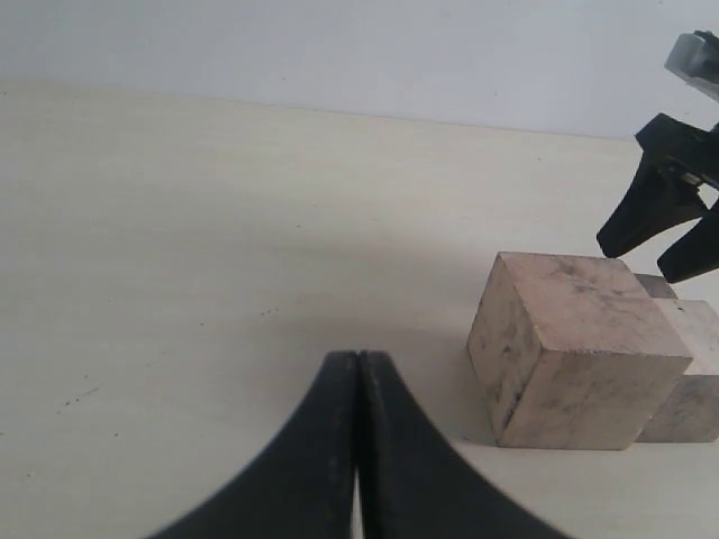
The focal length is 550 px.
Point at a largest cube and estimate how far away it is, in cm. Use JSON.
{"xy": [573, 343], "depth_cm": 26.7}
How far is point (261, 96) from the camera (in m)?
0.652
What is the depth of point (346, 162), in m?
0.573
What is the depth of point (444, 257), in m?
0.454
